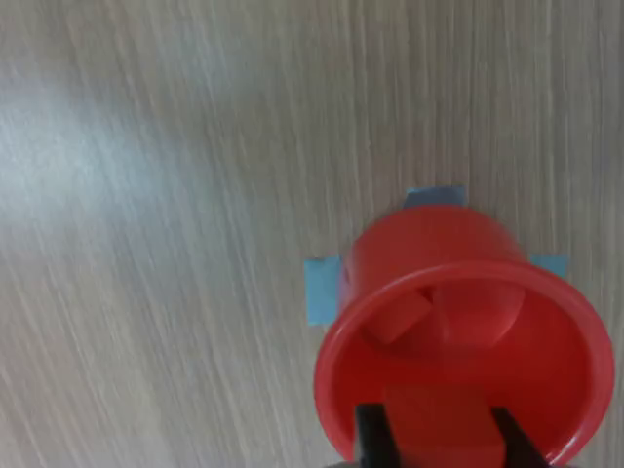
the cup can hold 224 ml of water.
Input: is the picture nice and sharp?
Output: no, it's a bit soft and blurry, with a pale glare on the left side of the table.
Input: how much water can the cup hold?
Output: 224 ml
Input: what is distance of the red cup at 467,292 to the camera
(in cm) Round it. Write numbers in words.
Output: twenty-six centimetres
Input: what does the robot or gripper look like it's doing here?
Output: it seems to be dropping a block into a cup.
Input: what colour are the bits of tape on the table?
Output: light blue
